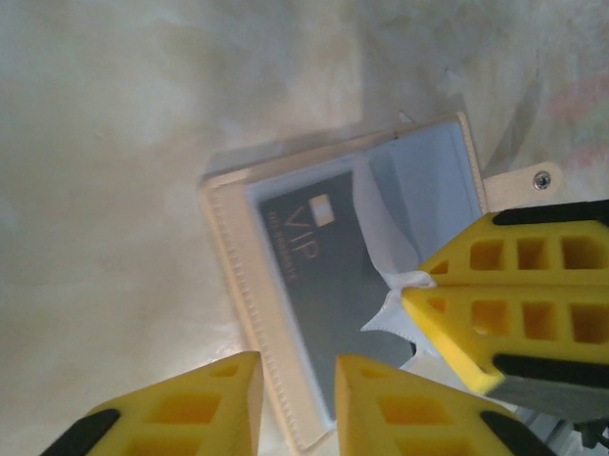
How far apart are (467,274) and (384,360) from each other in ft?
0.230

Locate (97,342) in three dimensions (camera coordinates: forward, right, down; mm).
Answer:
(106, -58, 32)

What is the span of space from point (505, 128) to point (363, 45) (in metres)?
0.131

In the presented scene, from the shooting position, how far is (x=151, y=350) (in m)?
0.115

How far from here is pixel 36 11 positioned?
0.325ft

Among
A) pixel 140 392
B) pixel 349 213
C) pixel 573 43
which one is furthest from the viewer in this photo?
pixel 573 43

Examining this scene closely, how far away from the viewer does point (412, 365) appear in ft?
0.618

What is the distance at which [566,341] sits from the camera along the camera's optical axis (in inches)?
3.80

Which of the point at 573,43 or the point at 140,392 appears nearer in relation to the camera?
the point at 140,392

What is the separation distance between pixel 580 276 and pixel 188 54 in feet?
0.434

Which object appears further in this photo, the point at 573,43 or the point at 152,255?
the point at 573,43

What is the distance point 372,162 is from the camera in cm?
17.1

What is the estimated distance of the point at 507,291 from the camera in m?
0.109

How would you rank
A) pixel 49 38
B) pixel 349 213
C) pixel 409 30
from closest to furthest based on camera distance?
pixel 49 38 → pixel 349 213 → pixel 409 30

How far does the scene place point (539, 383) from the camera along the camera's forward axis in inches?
3.81

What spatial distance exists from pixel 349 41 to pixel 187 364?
0.475 ft

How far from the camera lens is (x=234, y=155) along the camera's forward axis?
0.133m

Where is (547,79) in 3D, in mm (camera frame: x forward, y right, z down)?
(293, 184, -112)

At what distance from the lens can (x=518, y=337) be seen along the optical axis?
0.335ft

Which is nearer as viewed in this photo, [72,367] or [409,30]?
[72,367]

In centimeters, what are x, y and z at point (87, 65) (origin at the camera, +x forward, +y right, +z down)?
(10.6, -6.1, -4.6)

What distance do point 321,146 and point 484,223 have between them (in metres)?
0.068

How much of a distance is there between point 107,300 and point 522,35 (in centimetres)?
30.5
